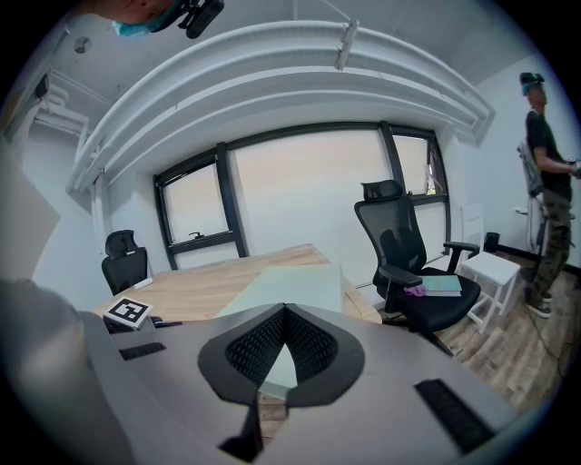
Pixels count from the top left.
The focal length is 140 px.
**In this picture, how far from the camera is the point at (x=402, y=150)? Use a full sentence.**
Seen from the camera, the point at (x=402, y=150) lies at a depth of 109.9 centimeters.

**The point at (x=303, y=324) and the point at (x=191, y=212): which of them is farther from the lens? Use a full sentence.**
When the point at (x=303, y=324) and the point at (x=191, y=212) are compared by camera distance, the farther is the point at (x=191, y=212).

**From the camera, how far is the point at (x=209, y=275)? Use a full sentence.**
From where the picture was taken, the point at (x=209, y=275) is about 64.8 centimeters away.

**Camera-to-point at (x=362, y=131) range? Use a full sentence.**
The point at (x=362, y=131) lies at roughly 107.3 centimeters from the camera.

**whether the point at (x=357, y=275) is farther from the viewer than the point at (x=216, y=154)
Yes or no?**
Yes

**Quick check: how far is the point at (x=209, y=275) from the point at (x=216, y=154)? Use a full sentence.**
The point at (x=209, y=275) and the point at (x=216, y=154) are 105.8 centimeters apart.

